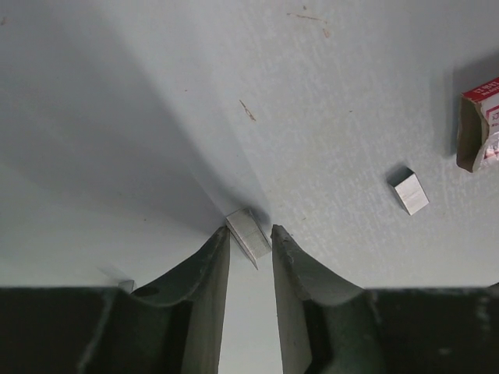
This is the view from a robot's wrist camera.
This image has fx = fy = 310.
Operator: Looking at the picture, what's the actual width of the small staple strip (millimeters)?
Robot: 12 mm.
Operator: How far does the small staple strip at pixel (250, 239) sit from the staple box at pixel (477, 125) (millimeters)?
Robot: 113 mm.
